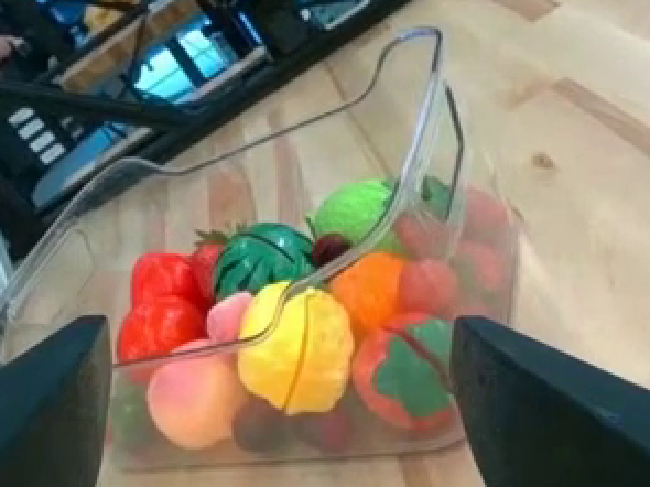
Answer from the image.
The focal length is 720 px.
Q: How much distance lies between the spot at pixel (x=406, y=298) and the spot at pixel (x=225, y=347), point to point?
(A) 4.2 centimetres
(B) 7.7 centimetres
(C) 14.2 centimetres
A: (B)
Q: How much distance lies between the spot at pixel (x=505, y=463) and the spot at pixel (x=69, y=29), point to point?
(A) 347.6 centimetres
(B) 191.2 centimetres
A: (B)
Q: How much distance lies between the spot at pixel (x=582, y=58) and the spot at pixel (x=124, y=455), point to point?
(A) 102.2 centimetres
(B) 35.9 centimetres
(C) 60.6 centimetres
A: (B)
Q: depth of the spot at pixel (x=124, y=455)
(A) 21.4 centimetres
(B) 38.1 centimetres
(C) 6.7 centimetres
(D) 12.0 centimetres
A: (B)
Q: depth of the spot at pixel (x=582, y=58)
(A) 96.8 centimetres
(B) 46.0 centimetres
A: (B)
